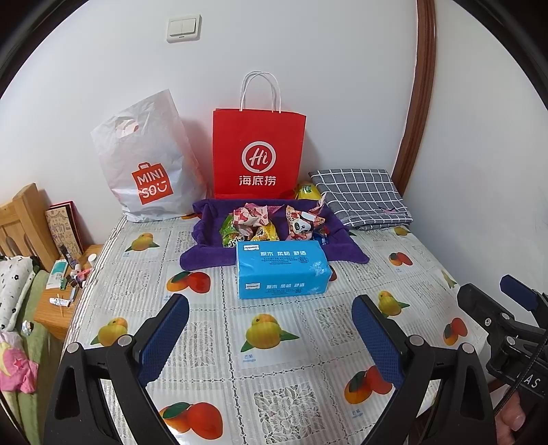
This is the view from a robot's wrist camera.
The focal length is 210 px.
Depth reading at the spot at pixel (x=143, y=178)?
Answer: approximately 429 mm
how far is the spot at pixel (x=340, y=190) from the spot at pixel (x=368, y=125) in real life
Answer: approximately 265 mm
Between the spot at pixel (x=337, y=182) and the spot at pixel (x=158, y=399), which is nearer the lens?
Answer: the spot at pixel (x=158, y=399)
I want to know how far the spot at pixel (x=368, y=125) is from the camera.
Answer: approximately 591 mm
How far off is the spot at pixel (x=340, y=190) from whoever took this picture?
Answer: approximately 621 mm
Tell me how far into the scene the spot at pixel (x=305, y=325) sits, measured from the camera.
Answer: approximately 310 mm
How far away from the viewer does the spot at pixel (x=178, y=209) sit?
Answer: approximately 506 mm
